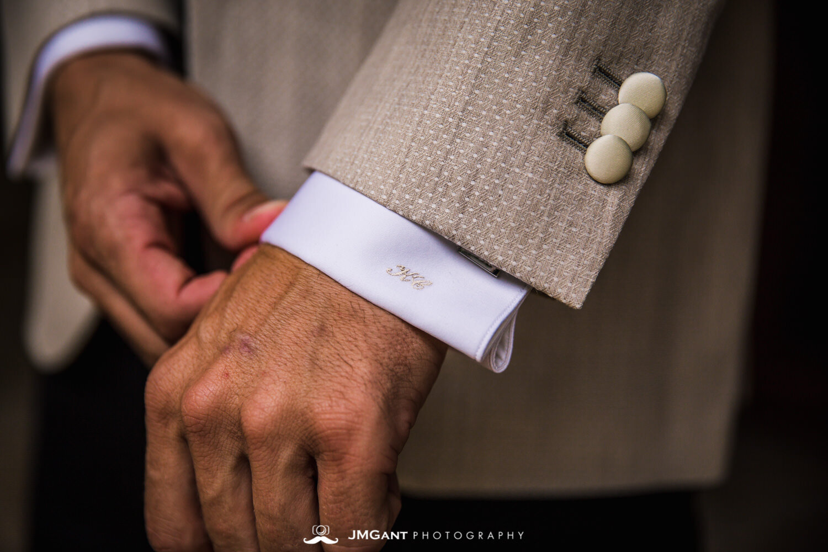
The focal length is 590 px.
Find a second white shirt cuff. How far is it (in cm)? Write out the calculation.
Pixel: (401, 269)
Edge pixels: (289, 205), (513, 333)
Apparent size = √((513 - 289)² + (333 - 205)²) = 258 px
Real size ≈ 8.8 cm
Depth = focal length · real size / apparent size = 590 · 8.8 / 258 = 20.1 cm
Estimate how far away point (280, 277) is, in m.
0.21
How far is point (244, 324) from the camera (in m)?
0.20
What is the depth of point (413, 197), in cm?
18.9
